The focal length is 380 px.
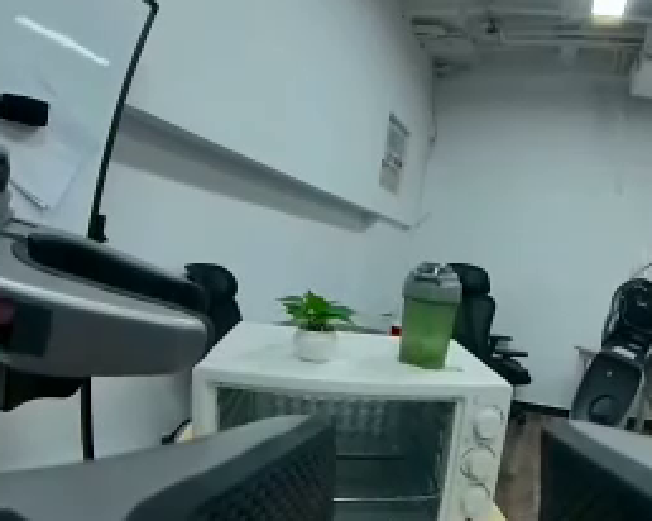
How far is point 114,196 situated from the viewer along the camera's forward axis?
128.4 centimetres

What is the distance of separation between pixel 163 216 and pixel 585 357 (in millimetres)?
2514

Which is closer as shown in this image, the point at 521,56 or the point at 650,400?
the point at 650,400

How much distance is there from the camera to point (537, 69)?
9.367 ft

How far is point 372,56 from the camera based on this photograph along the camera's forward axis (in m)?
2.280

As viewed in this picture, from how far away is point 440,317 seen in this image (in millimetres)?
521

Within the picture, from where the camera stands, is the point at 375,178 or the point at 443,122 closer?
the point at 375,178

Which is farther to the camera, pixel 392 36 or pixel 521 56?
pixel 521 56

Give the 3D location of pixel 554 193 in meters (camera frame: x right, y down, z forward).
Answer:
(1.906, -0.565, 2.778)

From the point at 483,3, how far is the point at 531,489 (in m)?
3.414

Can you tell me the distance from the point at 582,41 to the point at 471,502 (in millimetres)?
3170

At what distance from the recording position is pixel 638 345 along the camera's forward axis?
4.685 ft

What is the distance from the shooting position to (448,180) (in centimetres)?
328.6

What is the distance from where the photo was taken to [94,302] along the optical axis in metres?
0.141

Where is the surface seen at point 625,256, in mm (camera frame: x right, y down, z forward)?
(2390, 4, 2446)

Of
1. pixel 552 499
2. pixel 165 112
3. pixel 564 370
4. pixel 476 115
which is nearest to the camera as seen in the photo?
pixel 552 499

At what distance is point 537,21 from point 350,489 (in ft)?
10.457

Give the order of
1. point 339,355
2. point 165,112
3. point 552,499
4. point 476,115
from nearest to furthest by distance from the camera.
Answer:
point 552,499
point 339,355
point 165,112
point 476,115

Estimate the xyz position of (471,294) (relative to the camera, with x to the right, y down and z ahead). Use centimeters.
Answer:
(90.5, 22.8, 228.3)

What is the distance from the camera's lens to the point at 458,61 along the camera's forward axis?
3121 millimetres

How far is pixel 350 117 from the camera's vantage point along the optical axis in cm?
220.8

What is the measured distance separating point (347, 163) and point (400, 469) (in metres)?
1.883

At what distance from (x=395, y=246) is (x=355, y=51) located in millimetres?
1716
